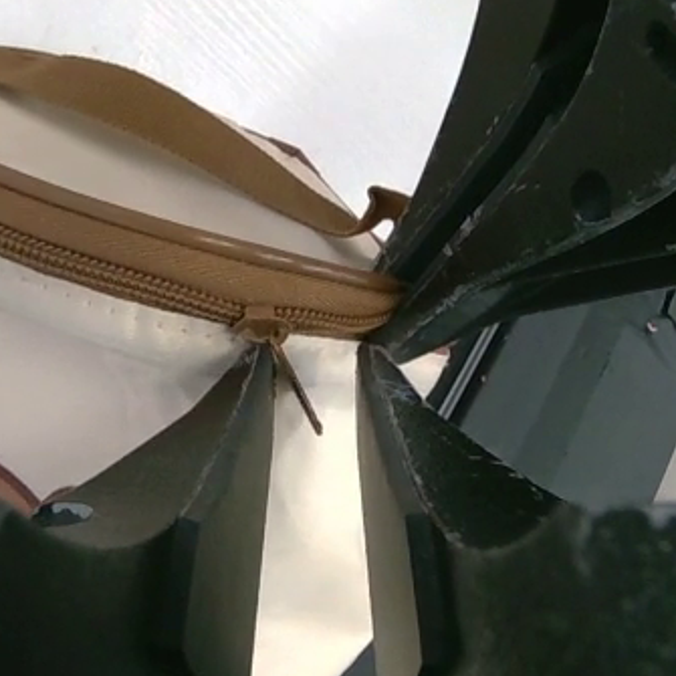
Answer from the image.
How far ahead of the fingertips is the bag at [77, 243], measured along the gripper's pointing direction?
Around 0.009 m to go.
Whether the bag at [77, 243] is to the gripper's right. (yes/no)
No.
